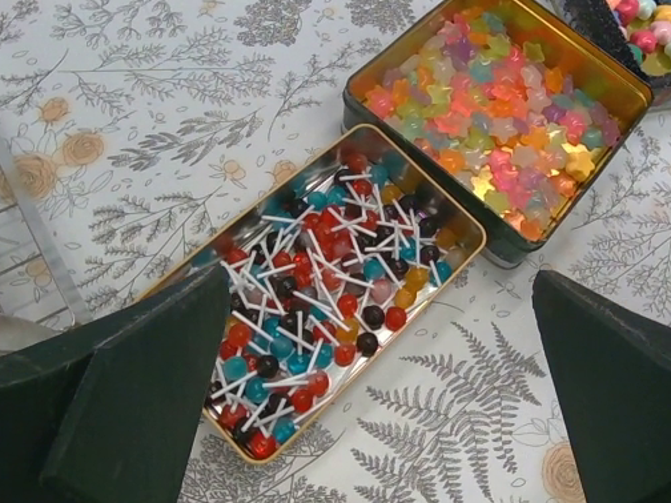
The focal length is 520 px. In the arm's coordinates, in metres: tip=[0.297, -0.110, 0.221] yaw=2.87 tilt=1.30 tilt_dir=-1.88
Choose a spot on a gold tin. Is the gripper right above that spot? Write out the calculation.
Gold tin: at (601, 76)
Spot straight below the gripper: (339, 374)
Gap right in the picture ≈ 0.194 m
Gap up in the picture ≈ 0.225 m
Picture right, in the arm's axes = (cos(yaw), sin(yaw)) = (cos(2.87), sin(2.87)) = (-0.963, 0.268)
Picture up, in the arm's axes = (-sin(yaw), cos(yaw)) = (-0.268, -0.963)
Move = gap right × picture right + gap up × picture up = 0.194 × (-0.963, 0.268) + 0.225 × (-0.268, -0.963) = (-0.247, -0.165) m
New position = tip + move = (0.297, -0.110) + (-0.247, -0.165) = (0.050, -0.275) m
Distance to move = √((-0.247)² + (-0.165)²) = 0.297 m
Lined up (within 0.02 m)? 0.297 ≥ 0.02, so no
